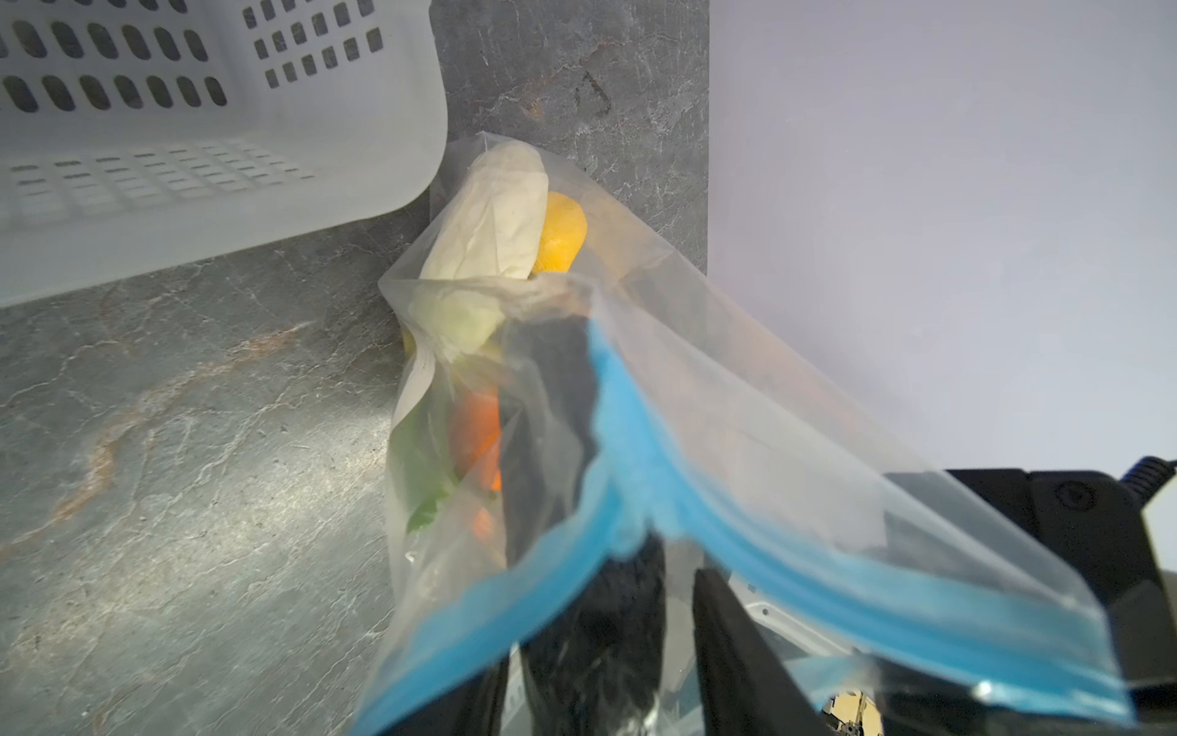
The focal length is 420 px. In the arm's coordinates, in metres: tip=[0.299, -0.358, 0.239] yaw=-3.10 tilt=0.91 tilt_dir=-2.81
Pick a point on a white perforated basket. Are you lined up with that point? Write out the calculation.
White perforated basket: at (206, 129)
Where the gripper would land if it went straight down: (278, 399)
Gap right in the picture ≈ -0.012 m
Gap up in the picture ≈ 0.123 m
Picture right, in the arm's axes = (cos(yaw), sin(yaw)) = (cos(-3.10), sin(-3.10)) = (-0.999, -0.042)
Picture up, in the arm's axes = (-sin(yaw), cos(yaw)) = (0.042, -0.999)
Move = gap right × picture right + gap up × picture up = -0.012 × (-0.999, -0.042) + 0.123 × (0.042, -0.999) = (0.017, -0.122) m
New position = tip + move = (0.299, -0.358) + (0.017, -0.122) = (0.316, -0.480) m
Length of the move = √(0.017² + (-0.122)²) = 0.123 m
Lined up (within 0.02 m)? 0.123 ≥ 0.02, so no
